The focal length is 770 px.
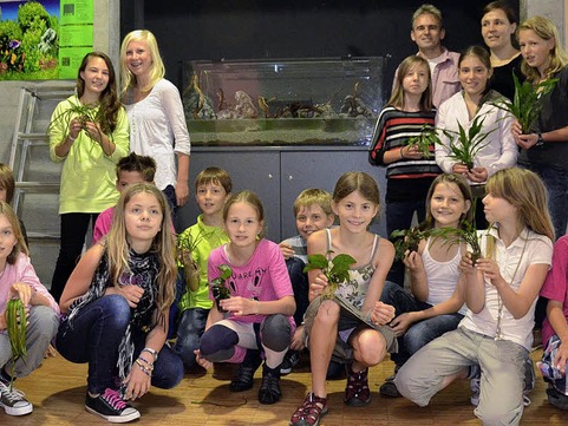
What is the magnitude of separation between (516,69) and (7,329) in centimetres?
279

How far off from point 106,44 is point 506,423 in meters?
4.00

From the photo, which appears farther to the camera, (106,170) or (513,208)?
(106,170)

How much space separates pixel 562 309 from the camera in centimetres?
306

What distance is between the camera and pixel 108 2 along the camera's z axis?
5557 mm

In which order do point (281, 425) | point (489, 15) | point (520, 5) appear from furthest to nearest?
1. point (520, 5)
2. point (489, 15)
3. point (281, 425)

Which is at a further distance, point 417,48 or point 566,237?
point 417,48

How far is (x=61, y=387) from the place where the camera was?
3383 millimetres

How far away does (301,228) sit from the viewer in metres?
3.97

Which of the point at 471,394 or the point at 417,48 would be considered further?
the point at 417,48

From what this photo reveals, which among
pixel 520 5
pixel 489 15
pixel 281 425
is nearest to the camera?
pixel 281 425

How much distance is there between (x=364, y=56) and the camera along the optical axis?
20.2 feet

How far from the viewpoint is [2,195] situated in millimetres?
3982

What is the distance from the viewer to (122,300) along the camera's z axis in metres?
3.00

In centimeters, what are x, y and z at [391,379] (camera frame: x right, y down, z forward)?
(46, 71, 333)

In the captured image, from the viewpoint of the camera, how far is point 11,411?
297 cm

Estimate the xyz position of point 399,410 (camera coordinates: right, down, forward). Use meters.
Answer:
(0.46, 0.78, 3.07)

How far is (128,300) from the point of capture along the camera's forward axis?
10.0 feet

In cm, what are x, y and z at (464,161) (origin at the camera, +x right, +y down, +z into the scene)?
(83, -24, 359)

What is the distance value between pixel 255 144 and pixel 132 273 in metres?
2.76

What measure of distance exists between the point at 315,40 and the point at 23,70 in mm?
2301

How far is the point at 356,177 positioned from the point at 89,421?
56.2 inches

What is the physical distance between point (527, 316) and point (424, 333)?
43 centimetres
